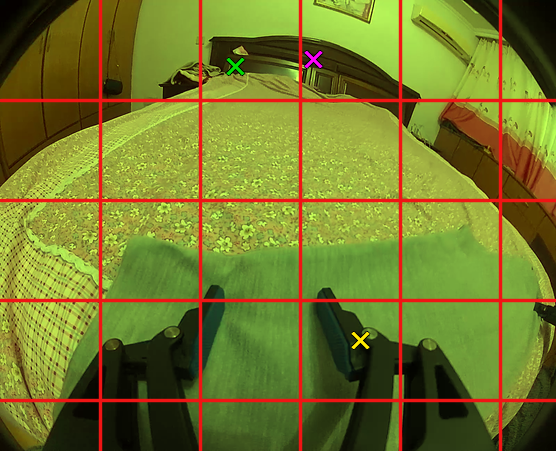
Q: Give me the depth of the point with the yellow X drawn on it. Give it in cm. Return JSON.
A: {"answer_cm": 7.3}
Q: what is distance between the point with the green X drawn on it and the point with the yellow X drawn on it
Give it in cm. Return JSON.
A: {"answer_cm": 196.0}
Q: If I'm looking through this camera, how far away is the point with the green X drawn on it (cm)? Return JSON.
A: {"answer_cm": 134.8}
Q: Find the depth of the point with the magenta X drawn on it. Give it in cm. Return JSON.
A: {"answer_cm": 129.8}
